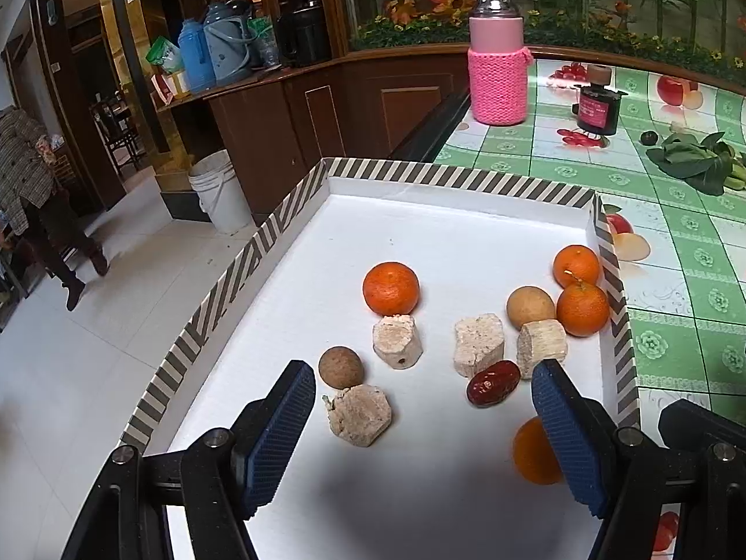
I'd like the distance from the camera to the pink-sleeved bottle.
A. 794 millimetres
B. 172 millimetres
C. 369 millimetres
C
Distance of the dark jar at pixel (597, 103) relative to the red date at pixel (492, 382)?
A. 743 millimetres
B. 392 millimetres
B
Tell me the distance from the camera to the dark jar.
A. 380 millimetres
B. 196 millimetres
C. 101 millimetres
A
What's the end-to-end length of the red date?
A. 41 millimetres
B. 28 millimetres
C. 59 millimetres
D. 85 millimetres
B
